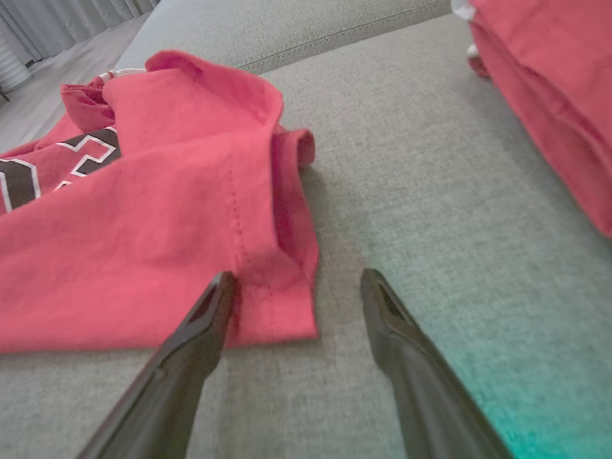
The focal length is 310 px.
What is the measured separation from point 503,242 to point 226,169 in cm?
8.9

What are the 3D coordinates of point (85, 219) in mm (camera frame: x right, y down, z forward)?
(-87, -4, 119)

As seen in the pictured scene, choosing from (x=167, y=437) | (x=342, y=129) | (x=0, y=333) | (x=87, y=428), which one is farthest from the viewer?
(x=342, y=129)

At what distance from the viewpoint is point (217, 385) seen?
0.086 meters

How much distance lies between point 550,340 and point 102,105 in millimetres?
275

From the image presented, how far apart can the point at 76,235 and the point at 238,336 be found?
8.0 centimetres

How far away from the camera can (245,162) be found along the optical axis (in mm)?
103

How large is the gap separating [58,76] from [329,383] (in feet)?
10.035

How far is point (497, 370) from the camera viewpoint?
75 mm

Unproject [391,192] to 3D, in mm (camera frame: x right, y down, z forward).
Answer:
(32, -14, 120)

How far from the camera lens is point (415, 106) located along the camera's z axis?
0.155 metres

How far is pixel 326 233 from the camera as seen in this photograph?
11.4 cm

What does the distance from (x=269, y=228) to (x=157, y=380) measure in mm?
51

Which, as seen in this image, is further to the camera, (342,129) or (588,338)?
(342,129)

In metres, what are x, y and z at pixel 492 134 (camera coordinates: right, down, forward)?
(0.074, -0.037, 0.129)

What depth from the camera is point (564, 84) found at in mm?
88

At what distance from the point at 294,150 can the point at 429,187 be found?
2.00 inches

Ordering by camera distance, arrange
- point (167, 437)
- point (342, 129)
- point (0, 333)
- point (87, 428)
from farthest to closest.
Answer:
point (342, 129), point (0, 333), point (87, 428), point (167, 437)

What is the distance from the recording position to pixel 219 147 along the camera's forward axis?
0.109 m

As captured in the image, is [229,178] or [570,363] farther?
[229,178]

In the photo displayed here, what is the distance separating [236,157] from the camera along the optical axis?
10.4 cm

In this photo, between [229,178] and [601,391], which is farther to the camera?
[229,178]

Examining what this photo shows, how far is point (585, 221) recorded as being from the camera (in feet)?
0.312
